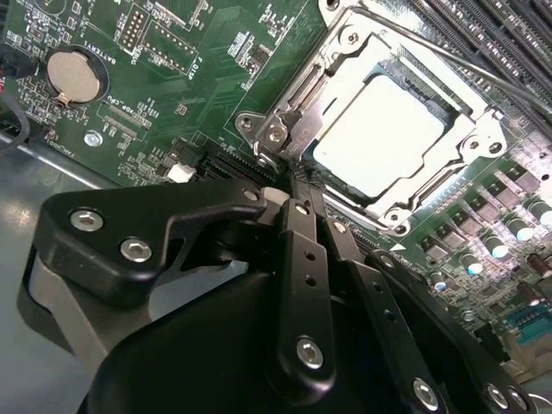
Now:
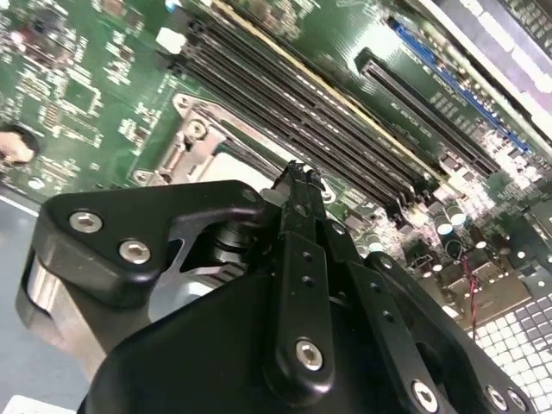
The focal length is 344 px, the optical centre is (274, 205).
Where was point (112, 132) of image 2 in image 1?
[217, 53]
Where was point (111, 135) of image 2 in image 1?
[215, 59]
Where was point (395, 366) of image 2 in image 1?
on the gripper
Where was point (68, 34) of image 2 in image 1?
out of view
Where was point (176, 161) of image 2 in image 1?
[309, 92]
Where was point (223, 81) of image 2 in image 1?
out of view
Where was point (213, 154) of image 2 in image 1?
[366, 81]
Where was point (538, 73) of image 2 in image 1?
out of view
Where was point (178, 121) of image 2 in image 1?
[319, 31]
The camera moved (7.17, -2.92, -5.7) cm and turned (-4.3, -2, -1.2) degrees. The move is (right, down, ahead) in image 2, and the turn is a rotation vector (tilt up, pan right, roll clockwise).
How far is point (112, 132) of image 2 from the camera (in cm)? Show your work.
In image 1: (217, 53)
Lens distortion: small
Corrected for the turn = (217, 53) rotated by (4.3, 2, 1.2) degrees = (231, 21)
Parallax in x = 231 - 112 = 119 px
Pixels from centre = 231 - 274 = -43 px
Depth = (focal length * move right - pixels from centre * move ahead) / parallax = (344 * 7.17 - (-43) * (-5.7)) / 119 = (2466.48 - 245.1) / 119 = 2221.38 / 119 = 18.7 cm
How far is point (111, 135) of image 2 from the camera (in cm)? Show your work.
In image 1: (215, 59)
Lens distortion: small
Corrected for the turn = (215, 59) rotated by (4.3, 2, 1.2) degrees = (229, 27)
Parallax in x = 229 - 111 = 118 px
Pixels from centre = 229 - 274 = -45 px
Depth = (focal length * move right - pixels from centre * move ahead) / parallax = (344 * 7.17 - (-45) * (-5.7)) / 118 = (2466.48 - 256.5) / 118 = 2209.98 / 118 = 18.7 cm
